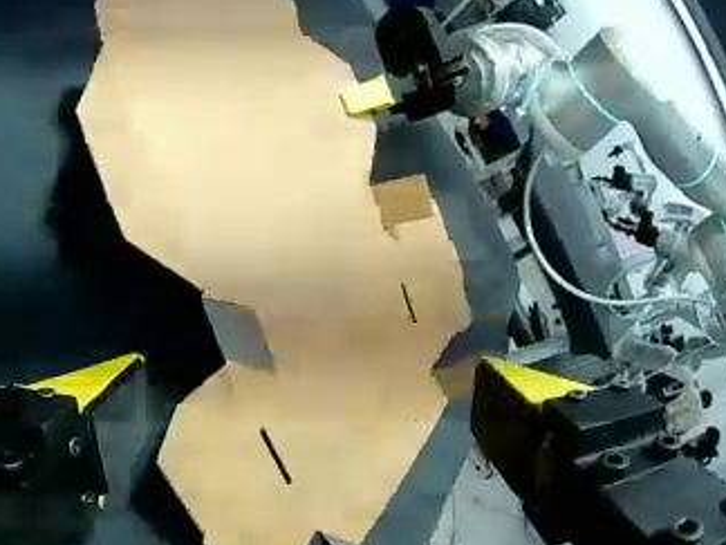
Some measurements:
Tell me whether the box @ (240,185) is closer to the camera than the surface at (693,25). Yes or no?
Yes.
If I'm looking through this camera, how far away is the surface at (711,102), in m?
3.701m.
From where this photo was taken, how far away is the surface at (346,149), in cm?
36.1cm.
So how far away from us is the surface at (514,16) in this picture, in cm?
377.2cm.
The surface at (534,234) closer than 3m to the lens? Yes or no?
Yes.
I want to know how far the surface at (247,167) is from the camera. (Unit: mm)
291mm.
